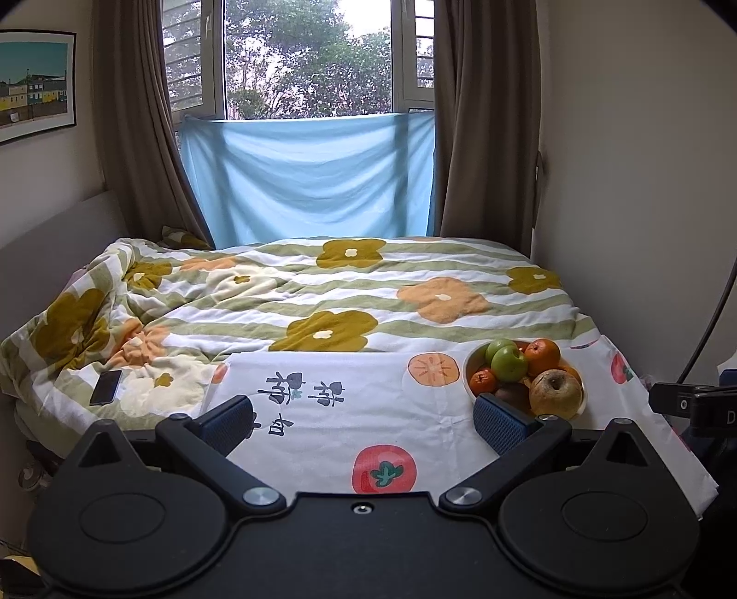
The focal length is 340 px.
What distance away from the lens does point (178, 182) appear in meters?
1.463

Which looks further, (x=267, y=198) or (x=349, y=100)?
(x=267, y=198)

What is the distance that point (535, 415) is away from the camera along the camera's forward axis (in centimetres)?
39.9

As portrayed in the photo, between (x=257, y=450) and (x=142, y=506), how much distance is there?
391 millimetres

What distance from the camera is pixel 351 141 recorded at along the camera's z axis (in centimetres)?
153.7

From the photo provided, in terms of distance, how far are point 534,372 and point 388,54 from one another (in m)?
1.638

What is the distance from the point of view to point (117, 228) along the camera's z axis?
136.6cm

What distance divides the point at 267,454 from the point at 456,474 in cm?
23.6

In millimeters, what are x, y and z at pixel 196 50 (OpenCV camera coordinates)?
(-850, -1377, 1191)

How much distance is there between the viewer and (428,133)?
1.524 m

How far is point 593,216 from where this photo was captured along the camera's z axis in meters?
1.062

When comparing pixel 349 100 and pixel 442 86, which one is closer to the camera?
pixel 442 86

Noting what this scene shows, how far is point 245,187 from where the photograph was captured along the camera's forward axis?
1616 millimetres

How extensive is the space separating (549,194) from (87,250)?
2.097 m

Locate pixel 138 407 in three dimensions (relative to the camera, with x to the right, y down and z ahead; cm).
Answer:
(-53.4, 20.9, 67.5)

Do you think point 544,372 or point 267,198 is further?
point 267,198

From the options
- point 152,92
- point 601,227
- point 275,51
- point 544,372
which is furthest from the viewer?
point 275,51

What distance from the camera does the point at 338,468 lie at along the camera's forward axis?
1.272 ft

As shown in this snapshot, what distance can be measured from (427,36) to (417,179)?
0.792 meters

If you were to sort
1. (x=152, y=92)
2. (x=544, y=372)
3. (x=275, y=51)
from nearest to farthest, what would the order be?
(x=544, y=372) → (x=152, y=92) → (x=275, y=51)

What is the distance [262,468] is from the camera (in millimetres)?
383

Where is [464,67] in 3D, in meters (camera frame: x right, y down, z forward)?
(0.443, -1.101, 1.157)

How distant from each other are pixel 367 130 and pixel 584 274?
1196 mm
